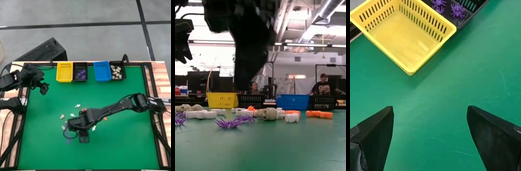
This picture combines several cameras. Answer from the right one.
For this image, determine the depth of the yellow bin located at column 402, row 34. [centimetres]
The depth is 30 cm.
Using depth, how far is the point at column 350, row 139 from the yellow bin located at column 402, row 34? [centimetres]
It's about 27 cm.
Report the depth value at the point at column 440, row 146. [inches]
10 in.
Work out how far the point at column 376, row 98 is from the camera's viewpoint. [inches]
Estimated at 10 in.
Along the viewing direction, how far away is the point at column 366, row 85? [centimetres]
I'd say 26 cm.
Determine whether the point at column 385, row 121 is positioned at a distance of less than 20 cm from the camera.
Yes.
